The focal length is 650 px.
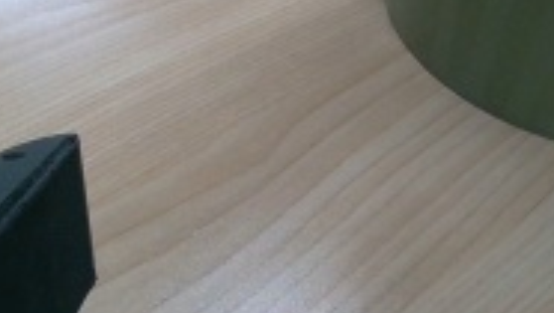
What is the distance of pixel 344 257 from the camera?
18.8 centimetres

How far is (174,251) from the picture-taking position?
190 millimetres

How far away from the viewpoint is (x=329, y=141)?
21.7 cm

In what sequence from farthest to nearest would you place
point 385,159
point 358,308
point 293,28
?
point 293,28
point 385,159
point 358,308

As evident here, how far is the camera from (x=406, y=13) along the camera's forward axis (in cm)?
23.8

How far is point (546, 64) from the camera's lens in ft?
0.65

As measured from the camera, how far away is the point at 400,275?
0.604ft

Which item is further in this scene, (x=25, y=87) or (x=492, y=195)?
(x=25, y=87)

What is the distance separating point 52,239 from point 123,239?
10.1 cm

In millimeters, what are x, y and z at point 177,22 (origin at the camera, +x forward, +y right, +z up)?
(256, -38, 52)

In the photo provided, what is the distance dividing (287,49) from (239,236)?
0.277ft

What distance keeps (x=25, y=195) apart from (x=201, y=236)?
0.11 metres

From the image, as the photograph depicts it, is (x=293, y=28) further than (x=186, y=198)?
Yes

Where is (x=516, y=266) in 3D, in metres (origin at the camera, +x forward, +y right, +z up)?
(0.186, 0.070, -0.032)

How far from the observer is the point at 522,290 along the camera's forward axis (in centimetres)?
18.1

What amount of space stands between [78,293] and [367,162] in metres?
0.12

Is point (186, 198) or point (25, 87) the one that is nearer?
point (186, 198)

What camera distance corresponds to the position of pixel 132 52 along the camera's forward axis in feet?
0.80

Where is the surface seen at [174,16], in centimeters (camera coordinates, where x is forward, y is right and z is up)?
(25.8, -4.0, 5.5)

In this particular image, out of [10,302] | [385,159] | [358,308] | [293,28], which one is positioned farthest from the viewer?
[293,28]

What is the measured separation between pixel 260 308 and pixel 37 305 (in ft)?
0.32

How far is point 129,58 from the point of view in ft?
0.80

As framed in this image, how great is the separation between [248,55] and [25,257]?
0.17m
